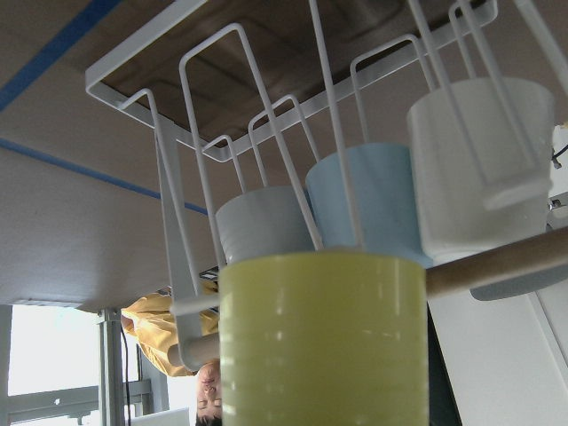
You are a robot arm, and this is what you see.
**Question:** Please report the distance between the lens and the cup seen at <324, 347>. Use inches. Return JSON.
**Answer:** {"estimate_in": 4.0}

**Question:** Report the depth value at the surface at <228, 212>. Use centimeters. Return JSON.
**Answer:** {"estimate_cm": 27.4}

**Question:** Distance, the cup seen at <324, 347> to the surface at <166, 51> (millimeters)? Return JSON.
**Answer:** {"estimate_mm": 213}

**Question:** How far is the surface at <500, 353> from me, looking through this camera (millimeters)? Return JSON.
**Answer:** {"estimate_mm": 2091}

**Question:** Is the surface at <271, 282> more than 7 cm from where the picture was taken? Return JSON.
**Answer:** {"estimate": true}

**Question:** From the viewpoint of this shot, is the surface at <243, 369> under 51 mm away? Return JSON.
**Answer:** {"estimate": false}

